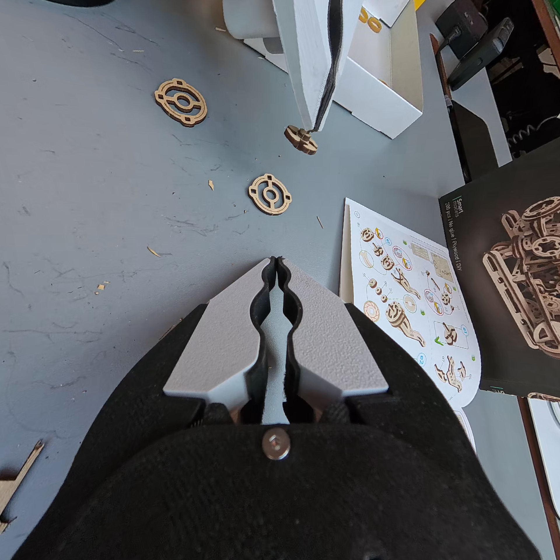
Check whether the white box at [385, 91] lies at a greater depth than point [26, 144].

Yes.

